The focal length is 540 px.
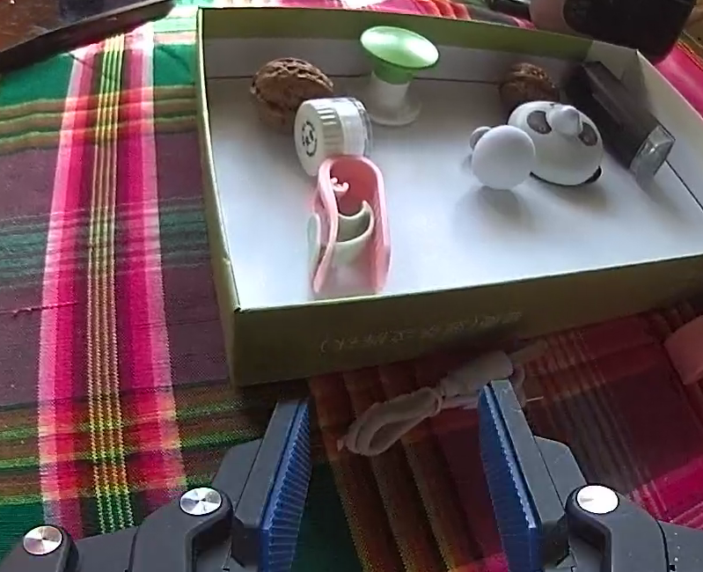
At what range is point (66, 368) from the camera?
0.135 metres

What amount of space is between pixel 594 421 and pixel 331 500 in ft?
0.282

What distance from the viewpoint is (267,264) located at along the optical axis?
0.165m

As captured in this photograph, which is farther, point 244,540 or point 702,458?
point 702,458

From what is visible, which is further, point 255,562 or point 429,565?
point 429,565

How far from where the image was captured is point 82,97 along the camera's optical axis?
0.655 ft

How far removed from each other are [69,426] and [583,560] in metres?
0.123

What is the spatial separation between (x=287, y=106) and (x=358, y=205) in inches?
1.96

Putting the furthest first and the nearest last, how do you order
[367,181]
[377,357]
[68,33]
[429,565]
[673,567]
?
[68,33] → [367,181] → [377,357] → [429,565] → [673,567]

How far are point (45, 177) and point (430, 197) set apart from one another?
0.144 m

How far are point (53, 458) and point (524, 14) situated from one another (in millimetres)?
377

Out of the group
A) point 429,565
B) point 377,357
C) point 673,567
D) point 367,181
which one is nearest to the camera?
point 673,567

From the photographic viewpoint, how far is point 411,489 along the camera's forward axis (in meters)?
0.134

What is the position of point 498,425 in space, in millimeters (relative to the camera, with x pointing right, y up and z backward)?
(28, -27, -100)

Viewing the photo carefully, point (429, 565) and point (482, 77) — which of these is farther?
point (482, 77)

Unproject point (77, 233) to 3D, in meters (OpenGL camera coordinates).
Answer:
(-0.090, 0.016, -0.161)

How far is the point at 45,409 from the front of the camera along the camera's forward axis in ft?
0.415

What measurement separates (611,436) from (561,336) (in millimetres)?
38

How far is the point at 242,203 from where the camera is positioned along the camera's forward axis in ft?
0.582

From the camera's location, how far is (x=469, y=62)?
244 mm

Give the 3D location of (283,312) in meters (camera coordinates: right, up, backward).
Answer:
(-0.014, -0.006, -0.115)

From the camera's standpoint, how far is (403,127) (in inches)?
8.69

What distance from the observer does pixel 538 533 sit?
0.235ft
